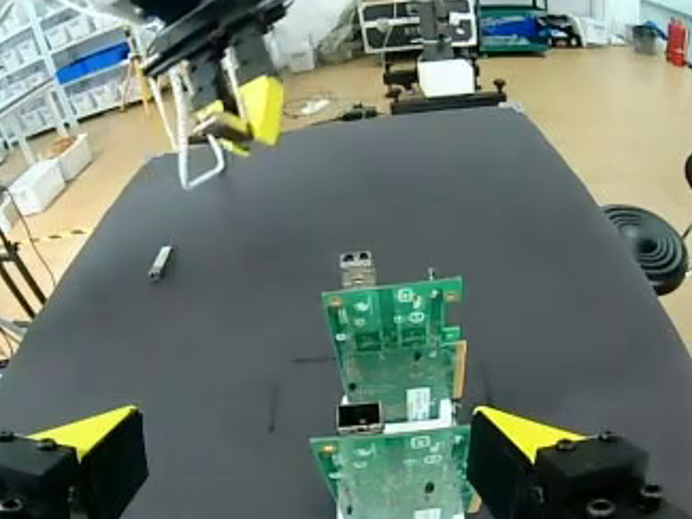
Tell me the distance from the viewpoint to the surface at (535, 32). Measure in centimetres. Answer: Approximately 321.6 centimetres.
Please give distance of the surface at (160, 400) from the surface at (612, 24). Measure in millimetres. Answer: Approximately 4831 millimetres.
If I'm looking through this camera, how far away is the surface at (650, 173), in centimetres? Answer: Approximately 176.9 centimetres.
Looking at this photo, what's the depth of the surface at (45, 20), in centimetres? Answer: Approximately 315.6 centimetres.
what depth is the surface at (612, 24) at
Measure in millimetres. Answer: Approximately 3427 millimetres.
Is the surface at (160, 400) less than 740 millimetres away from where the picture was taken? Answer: Yes.
